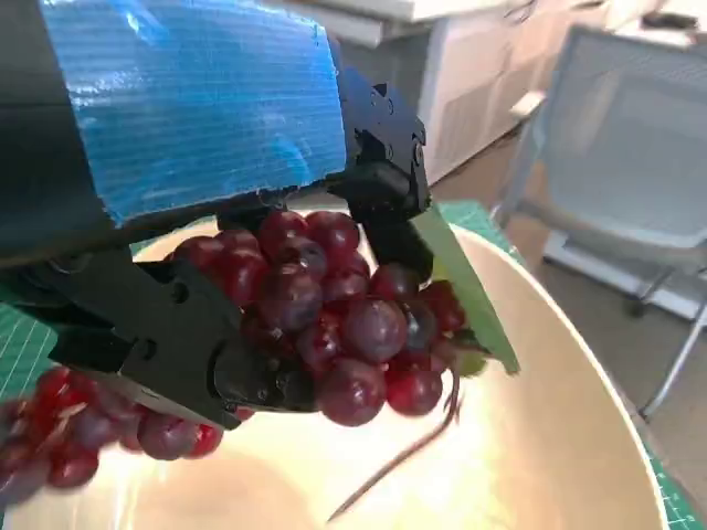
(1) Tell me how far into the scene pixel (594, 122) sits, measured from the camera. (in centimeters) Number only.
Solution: 85.9
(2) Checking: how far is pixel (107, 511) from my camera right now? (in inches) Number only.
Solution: 7.2
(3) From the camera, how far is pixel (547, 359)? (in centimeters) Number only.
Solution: 22.1
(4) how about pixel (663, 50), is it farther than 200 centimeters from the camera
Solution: no
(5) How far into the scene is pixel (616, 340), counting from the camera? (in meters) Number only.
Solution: 1.389
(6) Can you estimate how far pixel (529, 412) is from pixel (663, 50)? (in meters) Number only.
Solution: 0.802
